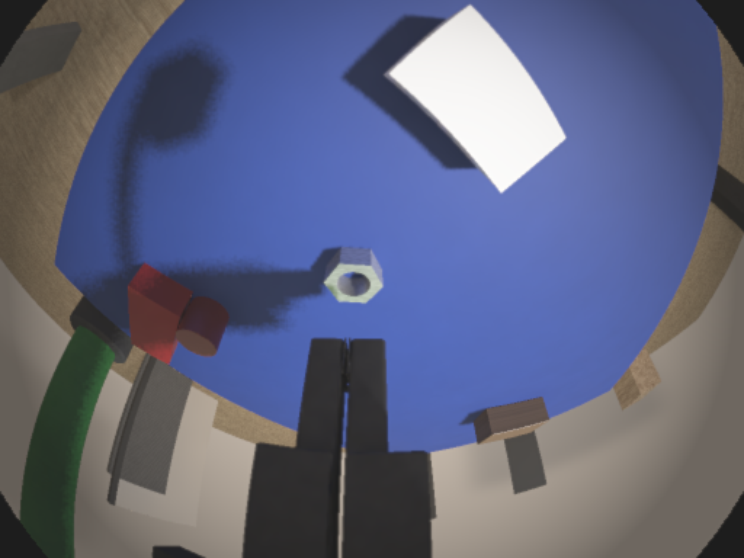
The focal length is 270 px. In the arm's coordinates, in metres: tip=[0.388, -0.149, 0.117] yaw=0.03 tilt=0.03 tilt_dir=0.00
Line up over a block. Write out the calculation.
Block: pixel (480, 96)
Going straight down, the gripper lands at: (352, 275)
Gap right in the picture ≈ 0.043 m
Gap up in the picture ≈ 0.095 m
Picture right, in the arm's axes = (cos(yaw), sin(yaw)) = (cos(0.03), sin(0.03)) = (1.000, 0.030)
Picture up, in the arm's axes = (-sin(yaw), cos(yaw)) = (-0.030, 1.000)
Move = gap right · picture right + gap up · picture up = 0.043 · (1.000, 0.030) + 0.095 · (-0.030, 1.000) = (0.040, 0.096) m
Goal = tip + move = (0.388, -0.149) + (0.040, 0.096) = (0.428, -0.053) m
Distance to move = √(0.040² + 0.096²) = 0.104 m
Lined up to begin with (within 0.02 m)? 0.104 ≥ 0.02, so no
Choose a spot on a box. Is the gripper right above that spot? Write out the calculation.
Box: pixel (510, 420)
Going straight down, the gripper lands at: (352, 275)
Gap right in the picture ≈ 0.205 m
Gap up in the picture ≈ -0.254 m
Picture right, in the arm's axes = (cos(yaw), sin(yaw)) = (cos(0.03), sin(0.03)) = (1.000, 0.030)
Picture up, in the arm's axes = (-sin(yaw), cos(yaw)) = (-0.030, 1.000)
Move = gap right · picture right + gap up · picture up = 0.205 · (1.000, 0.030) + (-0.254) · (-0.030, 1.000) = (0.213, -0.248) m
Goal = tip + move = (0.388, -0.149) + (0.213, -0.248) = (0.601, -0.397) m
Distance to move = √(0.213² + (-0.248)²) = 0.327 m
Lined up (within 0.02 m)? 0.327 ≥ 0.02, so no
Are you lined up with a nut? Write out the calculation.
Nut: pixel (349, 284)
Going straight down, the gripper lands at: (352, 275)
Gap right in the picture ≈ -0.002 m
Gap up in the picture ≈ -0.002 m
Picture right, in the arm's axes = (cos(yaw), sin(yaw)) = (cos(0.03), sin(0.03)) = (1.000, 0.030)
Picture up, in the arm's axes = (-sin(yaw), cos(yaw)) = (-0.030, 1.000)
Move = gap right · picture right + gap up · picture up = -0.002 · (1.000, 0.030) + (-0.002) · (-0.030, 1.000) = (-0.002, -0.002) m
Goal = tip + move = (0.388, -0.149) + (-0.002, -0.002) = (0.386, -0.151) m
Distance to move = √((-0.002)² + (-0.002)²) = 0.003 m
Lined up (within 0.02 m)? 0.003 < 0.02, so yes
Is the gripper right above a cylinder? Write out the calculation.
Cylinder: pixel (202, 326)
Going straight down, the gripper lands at: (352, 275)
Gap right in the picture ≈ -0.096 m
Gap up in the picture ≈ -0.020 m
Picture right, in the arm's axes = (cos(yaw), sin(yaw)) = (cos(0.03), sin(0.03)) = (1.000, 0.030)
Picture up, in the arm's axes = (-sin(yaw), cos(yaw)) = (-0.030, 1.000)
Move = gap right · picture right + gap up · picture up = -0.096 · (1.000, 0.030) + (-0.020) · (-0.030, 1.000) = (-0.095, -0.023) m
Goal = tip + move = (0.388, -0.149) + (-0.095, -0.023) = (0.293, -0.172) m
Distance to move = √((-0.095)² + (-0.023)²) = 0.098 m
Lined up (within 0.02 m)? 0.098 ≥ 0.02, so no
